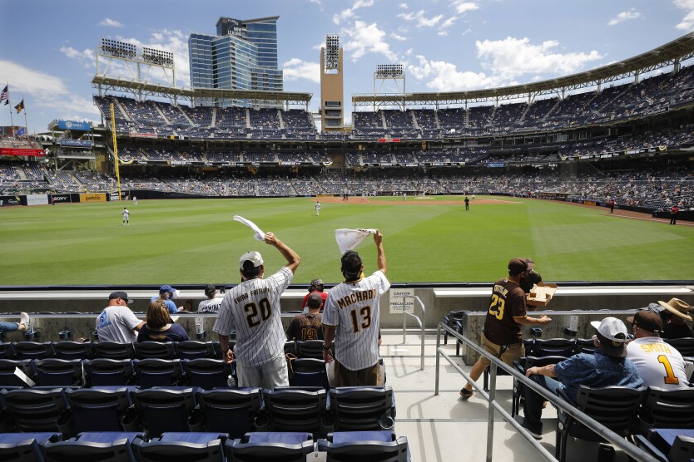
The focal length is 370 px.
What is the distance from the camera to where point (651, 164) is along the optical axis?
174ft

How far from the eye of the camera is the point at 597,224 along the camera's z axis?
84.5ft

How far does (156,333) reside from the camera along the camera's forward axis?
524cm

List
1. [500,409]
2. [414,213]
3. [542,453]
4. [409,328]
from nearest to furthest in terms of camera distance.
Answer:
[542,453], [500,409], [409,328], [414,213]

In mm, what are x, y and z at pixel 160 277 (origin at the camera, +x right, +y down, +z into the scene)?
(-6772, 1676, 13356)

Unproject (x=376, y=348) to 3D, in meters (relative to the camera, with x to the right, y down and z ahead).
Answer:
(0.33, 1.33, 4.15)

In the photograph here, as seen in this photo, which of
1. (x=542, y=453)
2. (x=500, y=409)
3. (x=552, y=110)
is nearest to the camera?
(x=542, y=453)

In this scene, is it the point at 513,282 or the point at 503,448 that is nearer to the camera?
the point at 503,448

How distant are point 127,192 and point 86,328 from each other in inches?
2498

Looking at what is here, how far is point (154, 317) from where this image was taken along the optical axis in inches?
204

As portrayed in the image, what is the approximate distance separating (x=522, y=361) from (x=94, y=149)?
89504 mm

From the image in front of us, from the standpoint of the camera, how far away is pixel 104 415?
12.2ft

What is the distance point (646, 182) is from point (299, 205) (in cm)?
4425

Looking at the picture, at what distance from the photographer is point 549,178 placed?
66.9 m

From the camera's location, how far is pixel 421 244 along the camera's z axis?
18696mm

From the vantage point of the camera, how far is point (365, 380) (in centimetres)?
411

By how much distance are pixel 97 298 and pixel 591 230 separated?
25707 millimetres

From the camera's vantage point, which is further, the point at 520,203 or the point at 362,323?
the point at 520,203

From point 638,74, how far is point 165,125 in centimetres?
8898

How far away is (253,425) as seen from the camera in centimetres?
368

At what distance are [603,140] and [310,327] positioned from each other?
75.1 metres

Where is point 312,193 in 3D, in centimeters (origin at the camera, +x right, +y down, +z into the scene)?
(-695, -762, 7413)

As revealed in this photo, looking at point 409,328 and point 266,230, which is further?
point 266,230
